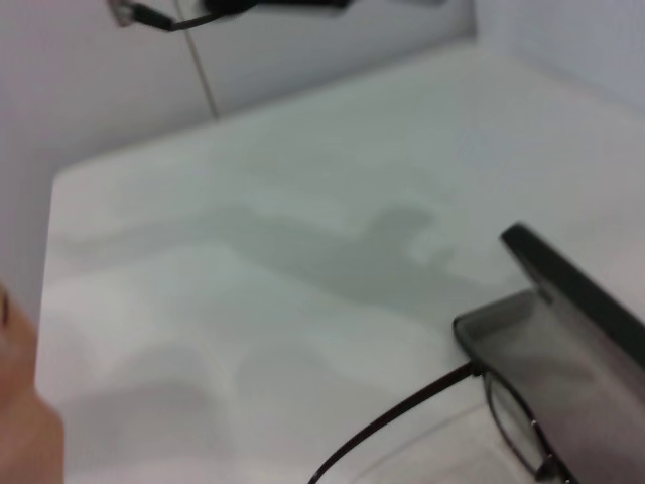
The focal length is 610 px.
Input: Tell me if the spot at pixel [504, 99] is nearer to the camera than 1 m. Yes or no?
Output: Yes.
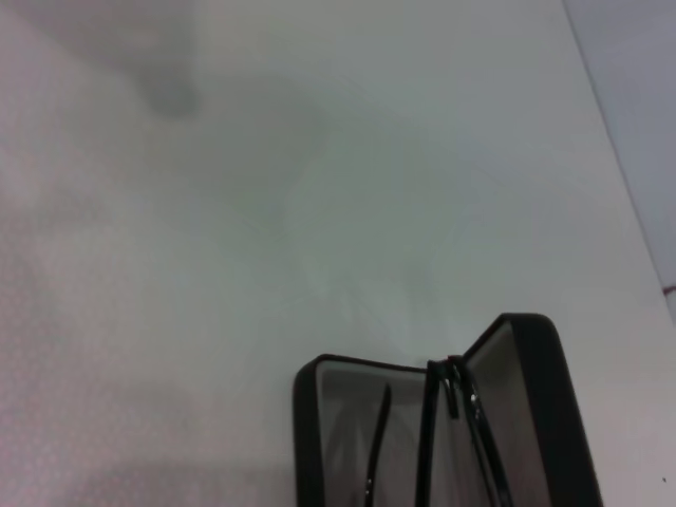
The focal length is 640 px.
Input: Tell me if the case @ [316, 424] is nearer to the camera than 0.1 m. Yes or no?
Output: No.
